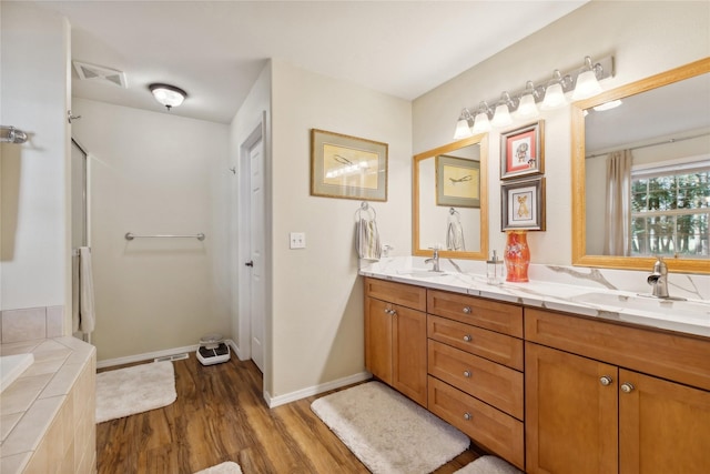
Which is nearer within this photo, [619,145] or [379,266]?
[619,145]

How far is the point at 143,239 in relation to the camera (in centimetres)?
296

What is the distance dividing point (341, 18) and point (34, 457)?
2.16 meters

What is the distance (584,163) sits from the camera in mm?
1668

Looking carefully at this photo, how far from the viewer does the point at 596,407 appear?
1163 mm

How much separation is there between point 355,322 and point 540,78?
6.77 ft

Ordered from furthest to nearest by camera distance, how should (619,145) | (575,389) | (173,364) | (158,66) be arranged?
(173,364) → (158,66) → (619,145) → (575,389)

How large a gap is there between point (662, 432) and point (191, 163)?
3682 millimetres

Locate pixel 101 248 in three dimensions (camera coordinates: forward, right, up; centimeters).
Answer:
(279, -225, -10)

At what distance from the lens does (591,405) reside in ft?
3.86

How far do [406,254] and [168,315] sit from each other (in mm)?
2370

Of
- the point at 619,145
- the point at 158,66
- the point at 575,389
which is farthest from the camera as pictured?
the point at 158,66

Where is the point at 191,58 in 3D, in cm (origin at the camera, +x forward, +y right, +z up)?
(214, -112, 122)

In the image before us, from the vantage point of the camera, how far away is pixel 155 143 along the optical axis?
301cm

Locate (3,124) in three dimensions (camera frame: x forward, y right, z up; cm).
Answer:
(152, -171, 54)

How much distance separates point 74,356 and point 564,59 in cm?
286

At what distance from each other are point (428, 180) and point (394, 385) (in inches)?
63.4

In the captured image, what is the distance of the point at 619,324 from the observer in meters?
1.10

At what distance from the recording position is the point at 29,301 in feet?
5.12

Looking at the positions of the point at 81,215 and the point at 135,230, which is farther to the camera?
the point at 135,230

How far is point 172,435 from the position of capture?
1.82 meters

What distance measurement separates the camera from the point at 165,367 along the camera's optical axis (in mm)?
2713
